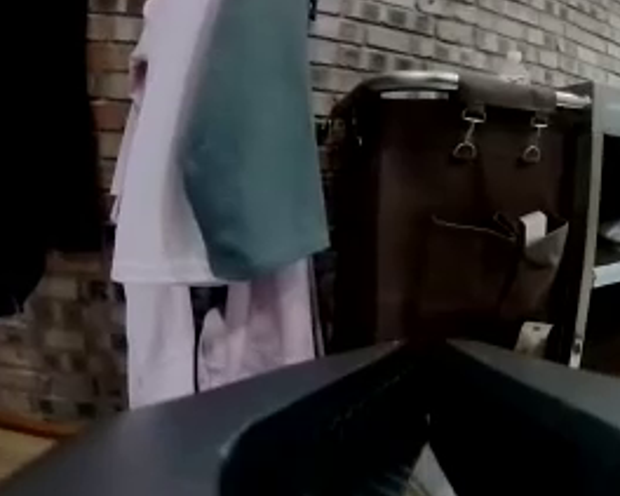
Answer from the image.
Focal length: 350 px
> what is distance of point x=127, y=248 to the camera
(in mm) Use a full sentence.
The distance from the camera to point x=127, y=248 is 319 mm.
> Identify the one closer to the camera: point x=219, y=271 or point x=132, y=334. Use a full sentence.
The nearer to the camera, of point x=219, y=271 and point x=132, y=334, is point x=219, y=271.
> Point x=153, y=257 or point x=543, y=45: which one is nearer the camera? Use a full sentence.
In this photo, of point x=153, y=257 and point x=543, y=45, the one closer to the camera is point x=153, y=257.
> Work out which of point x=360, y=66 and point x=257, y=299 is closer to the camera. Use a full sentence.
Between point x=360, y=66 and point x=257, y=299, the one more in the foreground is point x=257, y=299.
